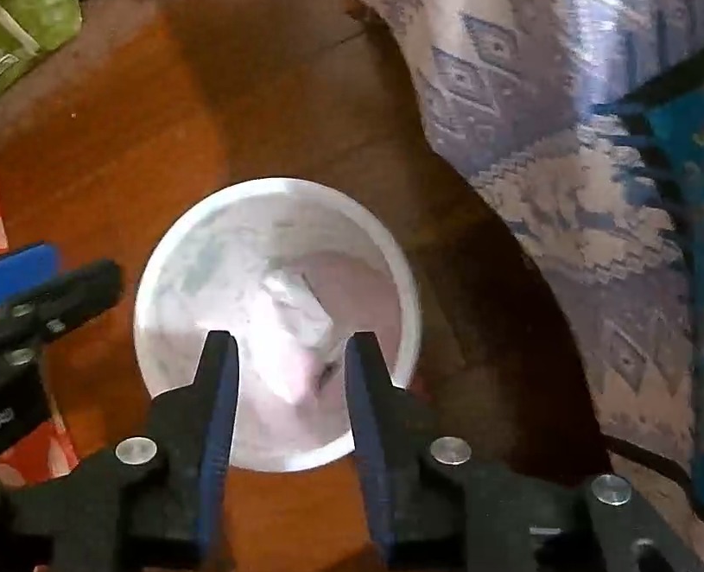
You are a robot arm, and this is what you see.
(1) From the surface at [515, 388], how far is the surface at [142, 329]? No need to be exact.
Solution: Between the surface at [515, 388] and the surface at [142, 329], the distance is 33 cm.
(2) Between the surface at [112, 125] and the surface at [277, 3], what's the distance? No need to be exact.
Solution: The direct distance between the surface at [112, 125] and the surface at [277, 3] works out to 25 cm.
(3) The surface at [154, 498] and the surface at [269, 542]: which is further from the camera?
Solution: Of the two, the surface at [154, 498] and the surface at [269, 542], the farther is the surface at [269, 542].
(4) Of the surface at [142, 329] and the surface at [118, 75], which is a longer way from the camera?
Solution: In terms of distance to the camera, between the surface at [142, 329] and the surface at [118, 75] the larger belongs to the surface at [118, 75].
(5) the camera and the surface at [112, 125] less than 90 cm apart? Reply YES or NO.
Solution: YES
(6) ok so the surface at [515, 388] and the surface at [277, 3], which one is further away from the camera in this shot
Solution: From the camera's viewpoint, the farther of the surface at [515, 388] and the surface at [277, 3] is the surface at [277, 3].
